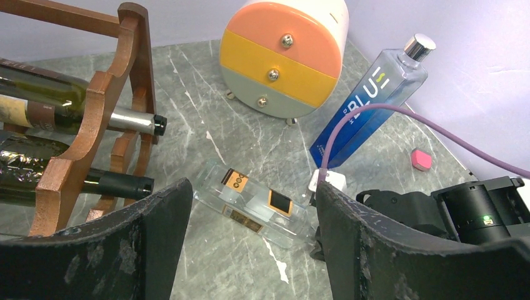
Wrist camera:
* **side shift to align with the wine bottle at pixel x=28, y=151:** Left by 9.2 inches.
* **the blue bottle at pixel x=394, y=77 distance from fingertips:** 12.8 inches.
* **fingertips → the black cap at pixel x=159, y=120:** 10.4 inches.
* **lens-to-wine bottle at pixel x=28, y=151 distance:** 10.7 inches.
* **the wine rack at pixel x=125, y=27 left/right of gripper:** Left.
